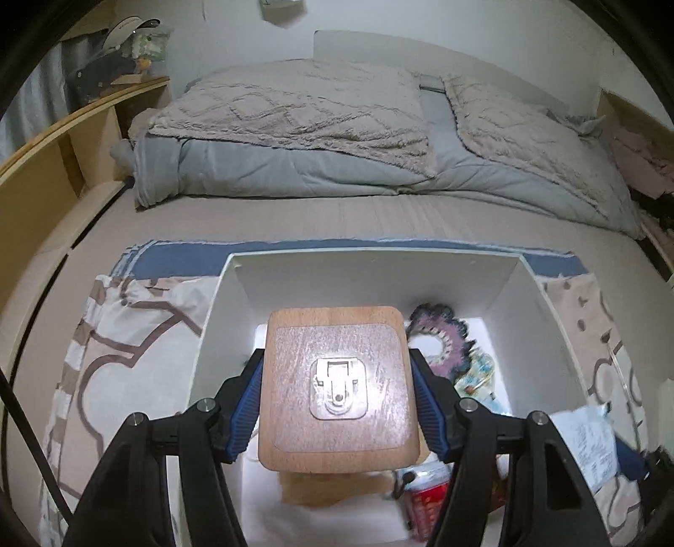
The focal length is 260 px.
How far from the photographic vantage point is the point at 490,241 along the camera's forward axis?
453 mm

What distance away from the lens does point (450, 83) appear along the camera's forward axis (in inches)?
23.47

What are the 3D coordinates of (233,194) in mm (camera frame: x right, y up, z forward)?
(-223, 206, 513)

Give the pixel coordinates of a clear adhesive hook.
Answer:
[338, 385]

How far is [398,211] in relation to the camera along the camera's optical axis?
508 mm

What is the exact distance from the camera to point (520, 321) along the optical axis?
9.14 inches

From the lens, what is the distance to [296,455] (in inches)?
3.18

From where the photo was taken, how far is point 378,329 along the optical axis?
0.363 ft

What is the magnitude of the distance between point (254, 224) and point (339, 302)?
27.1cm

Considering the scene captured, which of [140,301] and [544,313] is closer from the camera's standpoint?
[544,313]

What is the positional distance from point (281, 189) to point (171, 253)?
10.32 inches

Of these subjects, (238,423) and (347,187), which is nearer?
(238,423)

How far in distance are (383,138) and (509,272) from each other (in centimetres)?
41.9

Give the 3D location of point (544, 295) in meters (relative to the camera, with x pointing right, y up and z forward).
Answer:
(0.208, -0.007, 0.195)

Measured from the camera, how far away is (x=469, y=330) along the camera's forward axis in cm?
30.4

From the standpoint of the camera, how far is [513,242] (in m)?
0.455

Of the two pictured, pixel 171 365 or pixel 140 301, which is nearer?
pixel 171 365

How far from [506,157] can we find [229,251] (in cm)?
71.4

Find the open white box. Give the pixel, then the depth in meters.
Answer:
(374,271), 0.246 meters
